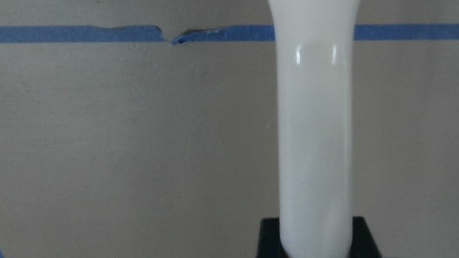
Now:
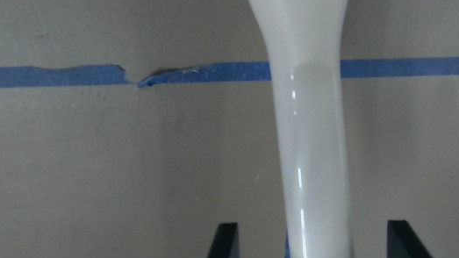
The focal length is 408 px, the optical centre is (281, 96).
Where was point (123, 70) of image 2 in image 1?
[160, 30]
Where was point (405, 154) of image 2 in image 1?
[397, 110]
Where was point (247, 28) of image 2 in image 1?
out of view
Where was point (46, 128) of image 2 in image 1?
[100, 76]
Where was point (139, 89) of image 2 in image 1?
[173, 45]
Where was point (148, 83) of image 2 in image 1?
[179, 41]
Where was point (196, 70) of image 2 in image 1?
[217, 31]
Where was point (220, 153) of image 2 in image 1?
[238, 102]
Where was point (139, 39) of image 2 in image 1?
[172, 4]
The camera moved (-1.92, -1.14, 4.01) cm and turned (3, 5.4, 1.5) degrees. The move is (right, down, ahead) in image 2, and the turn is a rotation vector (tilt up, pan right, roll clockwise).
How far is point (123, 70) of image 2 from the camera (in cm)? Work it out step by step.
In image 1: (160, 30)
Lens distortion: small
Without the rotation = (160, 30) rotated by (-3, -5.4, -1.5) degrees = (116, 54)
Shift in y = 54 - 70 = -16 px
Pixels from centre = 54 - 96 = -42 px
Depth = (focal length * move down - pixels from centre * move ahead) / shift = (408 * (-1.14) - (-42) * 4.01) / (-16) = (-465.12 - (-168.42)) / (-16) = -296.7 / (-16) = 18.5 cm
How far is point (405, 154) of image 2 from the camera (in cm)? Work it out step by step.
In image 1: (397, 110)
Lens distortion: small
Without the rotation = (397, 110) rotated by (-3, -5.4, -1.5) degrees = (357, 128)
Shift in x = 357 - 405 = -48 px
Pixels from centre = 357 - 281 = 76 px
Depth = (focal length * move right - pixels from centre * move ahead) / shift = (408 * (-1.92) - 76 * 4.01) / (-48) = (-783.36 - 304.76) / (-48) = -1088.12 / (-48) = 22.7 cm
